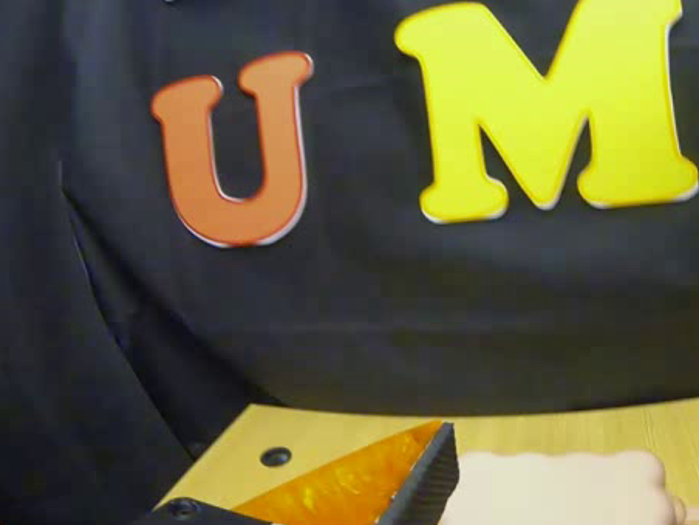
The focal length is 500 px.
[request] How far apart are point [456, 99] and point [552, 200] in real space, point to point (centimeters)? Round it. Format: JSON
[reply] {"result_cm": 17}
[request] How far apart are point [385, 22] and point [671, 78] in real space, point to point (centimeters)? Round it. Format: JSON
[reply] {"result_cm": 35}
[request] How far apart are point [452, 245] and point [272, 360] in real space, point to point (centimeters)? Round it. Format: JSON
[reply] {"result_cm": 38}
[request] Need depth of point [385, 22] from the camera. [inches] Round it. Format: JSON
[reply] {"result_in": 21}
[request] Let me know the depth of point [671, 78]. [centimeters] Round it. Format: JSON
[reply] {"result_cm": 41}
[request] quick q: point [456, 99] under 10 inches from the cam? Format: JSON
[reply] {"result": false}
